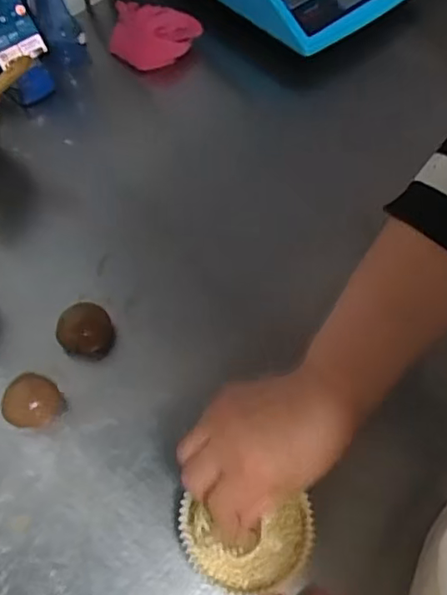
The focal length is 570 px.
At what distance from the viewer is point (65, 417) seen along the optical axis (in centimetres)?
50.0

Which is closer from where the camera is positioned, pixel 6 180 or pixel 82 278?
pixel 82 278

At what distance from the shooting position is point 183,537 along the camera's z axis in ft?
1.492

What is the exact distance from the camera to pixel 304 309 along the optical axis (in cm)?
54.4

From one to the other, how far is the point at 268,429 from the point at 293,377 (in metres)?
0.041

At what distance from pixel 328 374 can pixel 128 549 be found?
0.216 meters

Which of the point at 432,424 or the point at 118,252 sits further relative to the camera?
the point at 118,252

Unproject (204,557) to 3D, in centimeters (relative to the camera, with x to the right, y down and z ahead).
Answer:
(-1.4, 19.5, 44.0)

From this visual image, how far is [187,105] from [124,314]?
333mm

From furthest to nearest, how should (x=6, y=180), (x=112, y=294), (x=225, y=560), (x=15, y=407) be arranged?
(x=6, y=180)
(x=112, y=294)
(x=15, y=407)
(x=225, y=560)

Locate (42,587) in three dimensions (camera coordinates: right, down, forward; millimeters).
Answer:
(-135, 217, 437)

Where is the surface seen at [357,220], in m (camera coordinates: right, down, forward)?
(0.141, -0.082, 0.598)

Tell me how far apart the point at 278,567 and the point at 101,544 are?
5.41 inches

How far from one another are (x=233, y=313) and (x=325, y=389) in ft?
0.617

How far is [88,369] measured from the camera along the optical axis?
526mm

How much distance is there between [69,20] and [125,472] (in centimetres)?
56.7

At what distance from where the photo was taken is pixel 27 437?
0.491 m

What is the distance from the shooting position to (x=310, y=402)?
0.374 metres

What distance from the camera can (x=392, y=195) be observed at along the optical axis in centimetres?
58.3

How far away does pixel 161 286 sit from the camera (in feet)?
1.878

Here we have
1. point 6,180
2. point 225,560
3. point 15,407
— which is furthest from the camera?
point 6,180

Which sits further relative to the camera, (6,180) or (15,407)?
(6,180)

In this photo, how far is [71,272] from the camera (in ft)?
1.922
